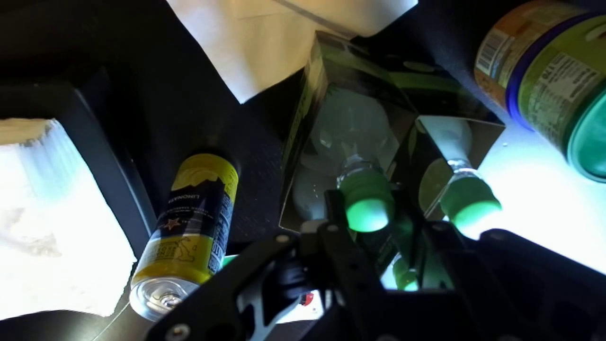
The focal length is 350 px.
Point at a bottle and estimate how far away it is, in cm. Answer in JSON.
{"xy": [357, 163], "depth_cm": 17.4}
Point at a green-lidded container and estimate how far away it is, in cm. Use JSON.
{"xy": [554, 76], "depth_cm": 20.8}
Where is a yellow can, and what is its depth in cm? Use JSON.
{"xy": [189, 227], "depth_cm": 24.9}
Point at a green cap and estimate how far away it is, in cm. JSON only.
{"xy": [367, 208], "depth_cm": 15.4}
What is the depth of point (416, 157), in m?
0.203
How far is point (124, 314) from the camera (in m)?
0.482
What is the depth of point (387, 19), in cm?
26.0
